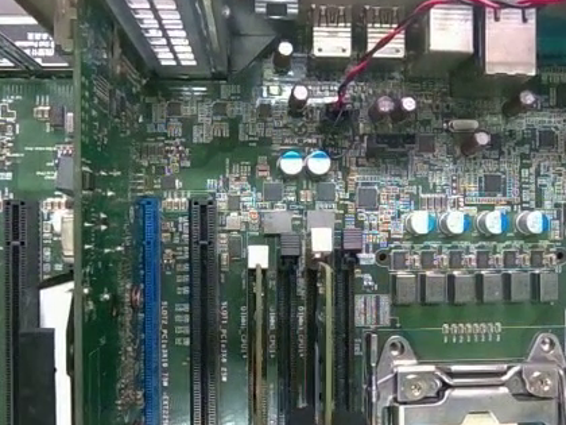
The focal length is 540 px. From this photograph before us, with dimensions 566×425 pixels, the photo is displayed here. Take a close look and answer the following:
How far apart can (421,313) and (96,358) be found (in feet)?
0.374

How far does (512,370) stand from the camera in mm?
186

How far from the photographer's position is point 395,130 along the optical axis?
0.192 metres

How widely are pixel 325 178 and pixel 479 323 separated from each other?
0.250 feet

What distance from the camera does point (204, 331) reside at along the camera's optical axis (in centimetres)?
18.3

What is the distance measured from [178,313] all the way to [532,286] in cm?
12.7

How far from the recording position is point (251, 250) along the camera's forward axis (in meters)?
0.169

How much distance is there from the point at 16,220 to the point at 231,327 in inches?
3.19

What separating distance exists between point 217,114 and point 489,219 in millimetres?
102

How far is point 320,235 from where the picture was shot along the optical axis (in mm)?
171

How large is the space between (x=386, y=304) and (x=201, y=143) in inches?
3.41

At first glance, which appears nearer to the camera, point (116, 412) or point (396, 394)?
point (116, 412)

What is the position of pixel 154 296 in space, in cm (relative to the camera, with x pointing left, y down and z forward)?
(4.4, 2.9, 18.2)

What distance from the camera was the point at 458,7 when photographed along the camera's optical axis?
0.166 m

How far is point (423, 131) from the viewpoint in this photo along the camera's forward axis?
0.633 feet

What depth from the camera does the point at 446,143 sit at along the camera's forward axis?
193mm

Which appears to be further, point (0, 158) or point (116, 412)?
point (0, 158)

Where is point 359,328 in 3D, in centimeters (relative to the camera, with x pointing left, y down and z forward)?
(-2.7, 4.1, 18.9)

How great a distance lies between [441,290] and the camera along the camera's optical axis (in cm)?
18.4

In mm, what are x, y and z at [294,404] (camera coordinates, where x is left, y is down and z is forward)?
(-4, 66, 183)

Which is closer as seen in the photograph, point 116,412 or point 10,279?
point 116,412
